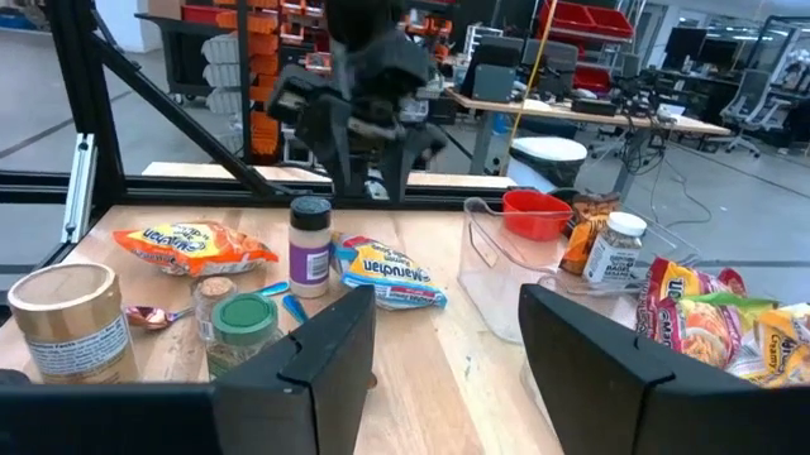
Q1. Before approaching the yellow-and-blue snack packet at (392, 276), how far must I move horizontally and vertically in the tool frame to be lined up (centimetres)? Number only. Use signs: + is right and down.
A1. -2.6, 15.1

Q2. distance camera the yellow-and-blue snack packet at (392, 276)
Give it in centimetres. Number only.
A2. 44.8

